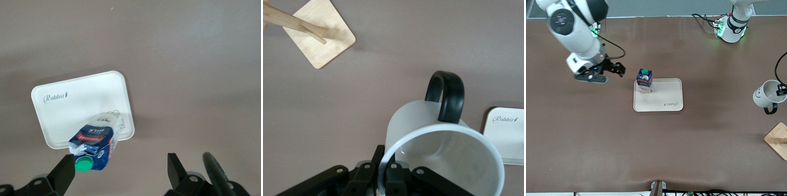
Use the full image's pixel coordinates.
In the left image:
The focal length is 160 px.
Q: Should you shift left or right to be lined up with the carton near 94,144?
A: Left
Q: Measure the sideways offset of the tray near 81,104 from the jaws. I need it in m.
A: Left 0.140 meters
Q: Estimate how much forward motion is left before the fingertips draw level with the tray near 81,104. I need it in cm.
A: 32.9 centimeters
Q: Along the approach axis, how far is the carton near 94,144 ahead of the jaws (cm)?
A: 13.4 centimeters
